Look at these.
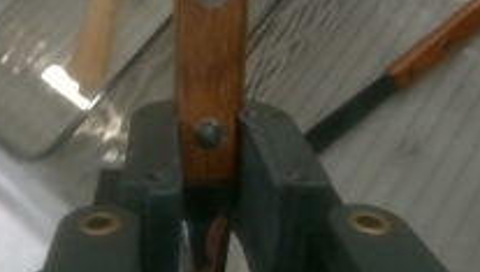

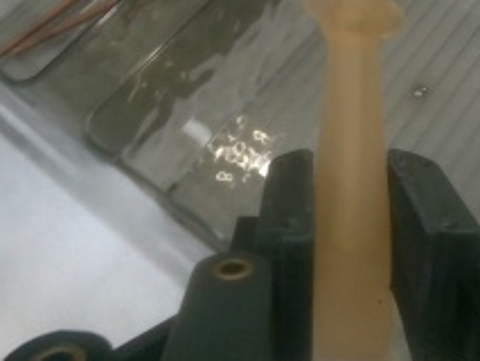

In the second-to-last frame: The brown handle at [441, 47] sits 284 millimetres from the camera.
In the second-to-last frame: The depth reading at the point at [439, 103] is 282 millimetres.
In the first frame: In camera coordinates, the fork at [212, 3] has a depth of 78 millimetres.
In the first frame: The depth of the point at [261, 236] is 81 millimetres.
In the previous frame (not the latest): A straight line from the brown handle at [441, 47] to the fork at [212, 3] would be 235 millimetres long.
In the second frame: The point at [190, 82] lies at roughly 225 millimetres from the camera.
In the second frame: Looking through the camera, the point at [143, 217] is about 259 millimetres away.
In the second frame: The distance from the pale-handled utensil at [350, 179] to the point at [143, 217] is 192 millimetres.
